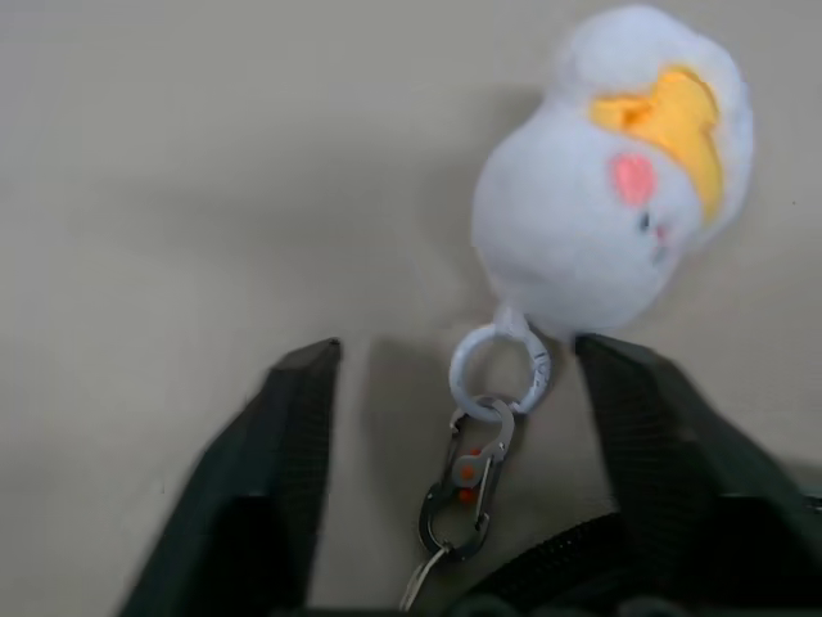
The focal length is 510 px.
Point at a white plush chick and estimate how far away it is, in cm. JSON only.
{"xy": [605, 193], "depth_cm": 8.7}
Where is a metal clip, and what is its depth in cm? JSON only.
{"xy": [465, 489], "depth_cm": 10.3}
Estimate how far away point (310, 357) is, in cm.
8.7
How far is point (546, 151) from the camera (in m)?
0.089
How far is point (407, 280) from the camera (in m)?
0.121
